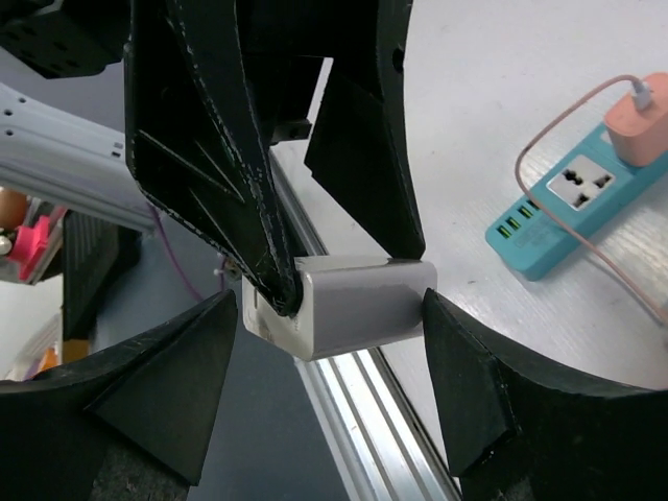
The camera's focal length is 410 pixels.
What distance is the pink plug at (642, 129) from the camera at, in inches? 9.6
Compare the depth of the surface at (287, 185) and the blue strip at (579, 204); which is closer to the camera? blue strip at (579, 204)
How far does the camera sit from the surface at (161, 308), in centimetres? 70.7
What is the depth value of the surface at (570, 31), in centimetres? 37.1
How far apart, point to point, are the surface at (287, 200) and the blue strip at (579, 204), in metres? 0.370
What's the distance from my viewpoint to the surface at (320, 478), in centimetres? 40.2
